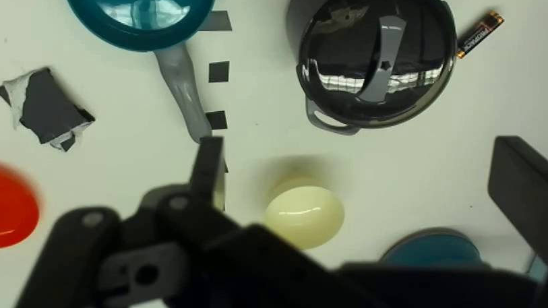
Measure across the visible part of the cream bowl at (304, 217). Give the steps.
Real size: about 7.6 cm
Edges: (278, 194), (335, 234)
Apparent size = sqrt((335 - 278)^2 + (234 - 194)^2) = 70 px
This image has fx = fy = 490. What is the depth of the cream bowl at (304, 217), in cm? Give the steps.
Distance from the camera = focal length * real size / apparent size = 490 * 7.6 / 70 = 53.2 cm
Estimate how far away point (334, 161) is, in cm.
50.2
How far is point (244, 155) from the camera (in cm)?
48.6
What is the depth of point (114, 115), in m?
0.449
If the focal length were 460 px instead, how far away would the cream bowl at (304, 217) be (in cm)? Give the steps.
Distance from the camera = focal length * real size / apparent size = 460 * 7.6 / 70 = 49.9 cm
